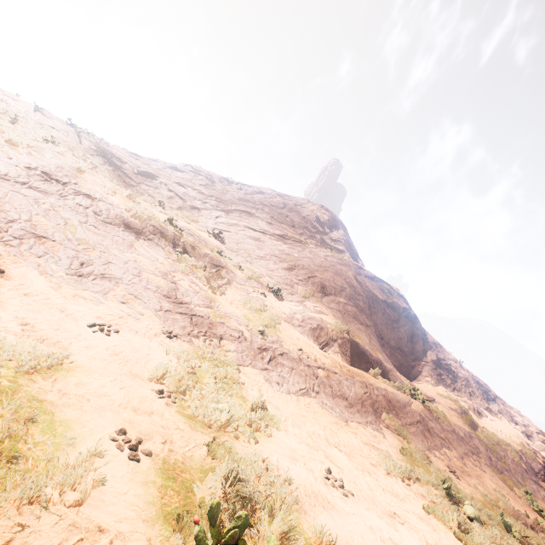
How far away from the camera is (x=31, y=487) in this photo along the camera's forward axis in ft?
7.27

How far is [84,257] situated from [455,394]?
24.2 metres

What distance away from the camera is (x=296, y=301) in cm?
1538

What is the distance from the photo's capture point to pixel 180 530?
8.21 feet

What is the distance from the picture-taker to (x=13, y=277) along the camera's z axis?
19.9ft

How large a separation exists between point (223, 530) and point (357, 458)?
512 cm

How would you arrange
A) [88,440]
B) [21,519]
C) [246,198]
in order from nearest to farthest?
[21,519] < [88,440] < [246,198]

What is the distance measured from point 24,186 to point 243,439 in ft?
34.5

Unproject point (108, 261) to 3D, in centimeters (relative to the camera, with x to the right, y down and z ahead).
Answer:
(-516, -34, 859)

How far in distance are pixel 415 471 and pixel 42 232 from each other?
12424 mm

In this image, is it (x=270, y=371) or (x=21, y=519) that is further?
(x=270, y=371)

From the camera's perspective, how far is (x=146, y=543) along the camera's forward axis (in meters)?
2.31

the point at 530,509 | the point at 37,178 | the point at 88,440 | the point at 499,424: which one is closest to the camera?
the point at 88,440

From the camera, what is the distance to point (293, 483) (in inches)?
170

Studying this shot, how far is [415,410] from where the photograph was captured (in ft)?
36.8

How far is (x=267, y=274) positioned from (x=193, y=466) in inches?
525

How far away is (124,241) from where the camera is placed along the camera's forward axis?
1011cm

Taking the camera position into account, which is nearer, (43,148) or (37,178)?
(37,178)

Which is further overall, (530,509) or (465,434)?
(465,434)

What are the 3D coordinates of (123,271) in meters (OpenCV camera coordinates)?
(-4.72, -0.04, 8.61)

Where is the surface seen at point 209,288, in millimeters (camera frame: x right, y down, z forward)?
(-2514, 633, 10945)

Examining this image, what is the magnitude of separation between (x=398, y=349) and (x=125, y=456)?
73.7 ft

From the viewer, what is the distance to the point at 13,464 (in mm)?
2213
